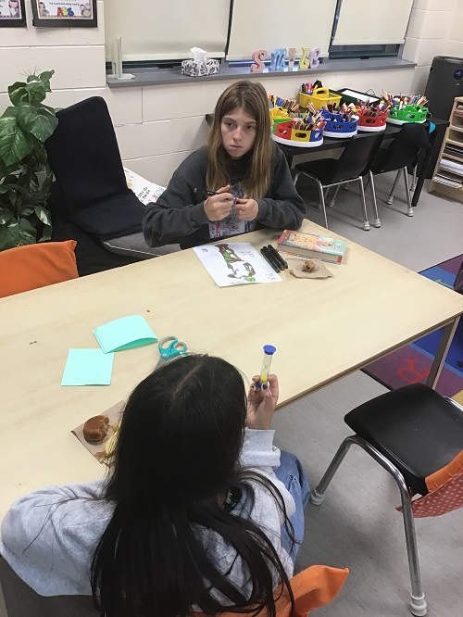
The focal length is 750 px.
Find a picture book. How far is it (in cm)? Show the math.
Pixel: (311, 245)
Opposite edges: (278, 240), (344, 252)
Span in the image = sqrt((344 - 278)^2 + (252 - 240)^2) = 67 px
Physical span: about 20.5 cm
Depth = focal length * physical span / span in the image = 750 * 20.5 / 67 = 229.5 cm
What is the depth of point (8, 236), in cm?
280.9
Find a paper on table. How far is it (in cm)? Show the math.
Pixel: (235, 264)
Opposite edges: (193, 249), (281, 279)
Span in the image = sqrt((281 - 193)^2 + (279 - 249)^2) = 93 px
Physical span: about 26.7 cm
Depth = focal length * physical span / span in the image = 750 * 26.7 / 93 = 215.3 cm
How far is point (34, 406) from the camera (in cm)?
165.2
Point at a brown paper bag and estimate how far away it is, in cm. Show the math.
Pixel: (100, 445)
Opposite edges: (90, 453), (121, 400)
Span in the image = sqrt((121 - 90)^2 + (453 - 400)^2) = 61 px
Physical span: about 13.1 cm
Depth = focal length * physical span / span in the image = 750 * 13.1 / 61 = 161.1 cm
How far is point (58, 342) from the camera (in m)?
1.807
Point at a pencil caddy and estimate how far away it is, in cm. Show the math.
Pixel: (297, 135)
Opposite edges: (275, 132), (322, 140)
Span in the image = sqrt((322 - 275)^2 + (140 - 132)^2) = 48 px
Physical span: about 22.2 cm
Depth = focal length * physical span / span in the image = 750 * 22.2 / 48 = 346.9 cm
